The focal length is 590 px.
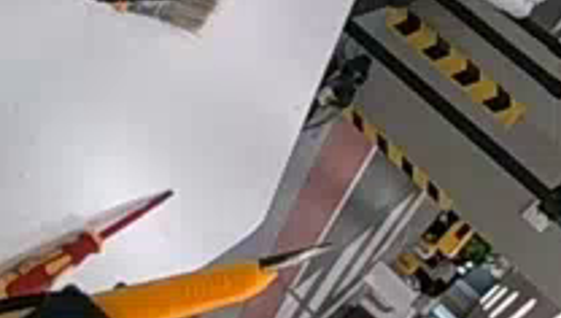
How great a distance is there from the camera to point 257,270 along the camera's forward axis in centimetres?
23.2

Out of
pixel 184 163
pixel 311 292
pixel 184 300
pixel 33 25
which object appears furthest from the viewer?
pixel 311 292

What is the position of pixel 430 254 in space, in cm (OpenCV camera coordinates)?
(271.8, 174.7, 1034.9)

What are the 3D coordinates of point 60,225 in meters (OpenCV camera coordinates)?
(-0.202, 0.063, 0.599)

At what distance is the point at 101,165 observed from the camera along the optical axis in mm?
576

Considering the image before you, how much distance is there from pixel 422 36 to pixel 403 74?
857 millimetres

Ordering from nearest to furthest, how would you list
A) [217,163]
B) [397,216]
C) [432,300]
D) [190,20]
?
[190,20], [217,163], [397,216], [432,300]

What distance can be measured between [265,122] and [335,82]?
2045 millimetres

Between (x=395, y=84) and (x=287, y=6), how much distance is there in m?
2.341

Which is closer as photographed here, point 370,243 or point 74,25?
point 74,25

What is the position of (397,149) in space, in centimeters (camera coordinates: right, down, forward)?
(60.9, -5.0, 298.1)

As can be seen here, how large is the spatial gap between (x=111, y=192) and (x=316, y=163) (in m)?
3.162

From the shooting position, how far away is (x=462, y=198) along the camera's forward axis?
2.812 m

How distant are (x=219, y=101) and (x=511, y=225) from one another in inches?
93.56

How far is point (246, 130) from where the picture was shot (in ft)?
2.427

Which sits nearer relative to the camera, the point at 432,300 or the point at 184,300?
the point at 184,300

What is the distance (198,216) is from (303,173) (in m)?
2.870

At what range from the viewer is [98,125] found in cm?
53.1

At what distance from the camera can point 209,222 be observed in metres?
0.863

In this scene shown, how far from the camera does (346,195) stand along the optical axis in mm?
4849

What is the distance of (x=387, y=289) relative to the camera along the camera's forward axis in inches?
396.09

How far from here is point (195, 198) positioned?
0.770 m

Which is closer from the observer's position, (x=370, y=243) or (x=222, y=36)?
(x=222, y=36)
